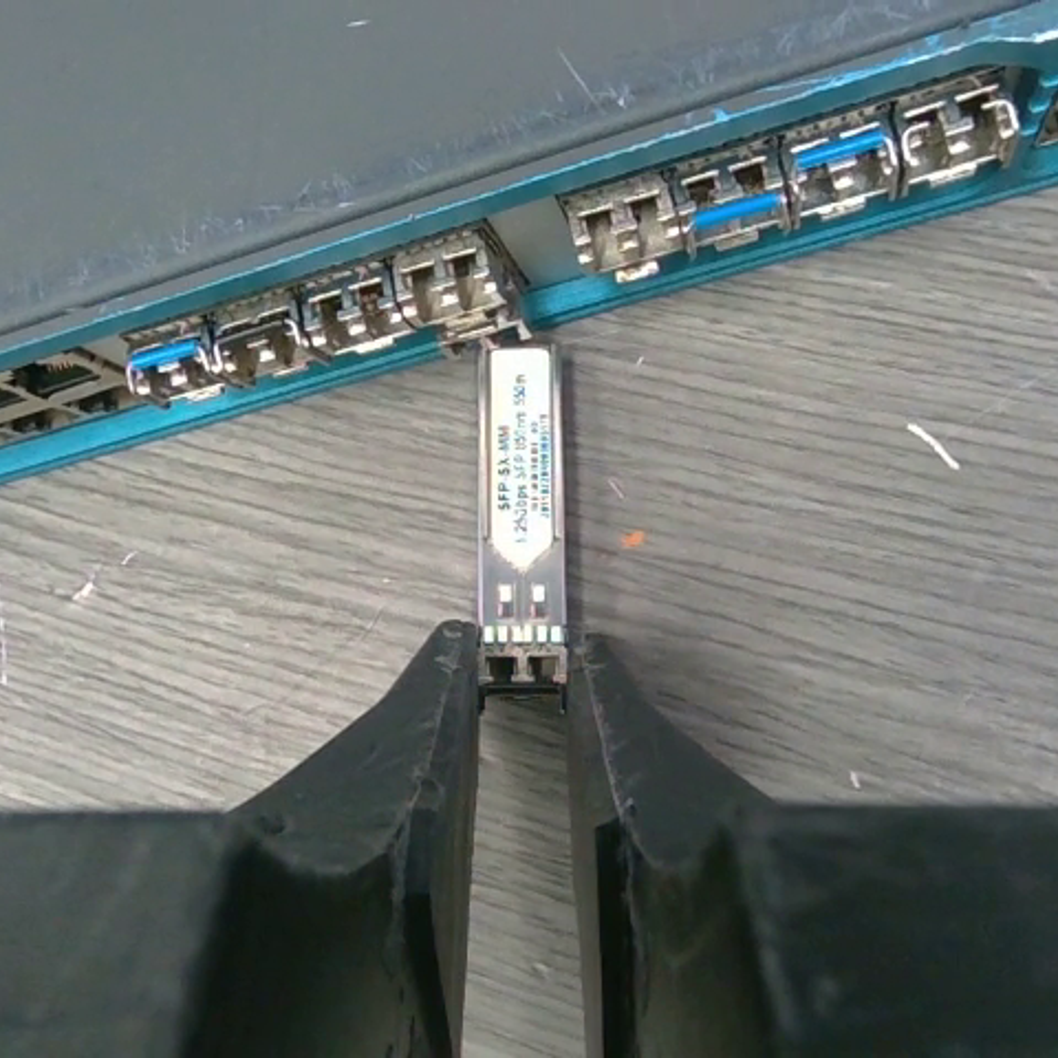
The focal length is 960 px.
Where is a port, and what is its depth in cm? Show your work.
Position in the image: (955, 120)
Edges: (900, 148), (1015, 111)
Size in the image = √((1015 − 900)² + (148 − 111)²) = 121 px
Physical size ≈ 1.4 cm
Distance = focal length × physical size ÷ size in the image = 960 × 1.4 ÷ 121 = 11.1 cm
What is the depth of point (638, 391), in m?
0.156
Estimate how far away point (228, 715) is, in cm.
16.6
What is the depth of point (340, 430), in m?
0.167
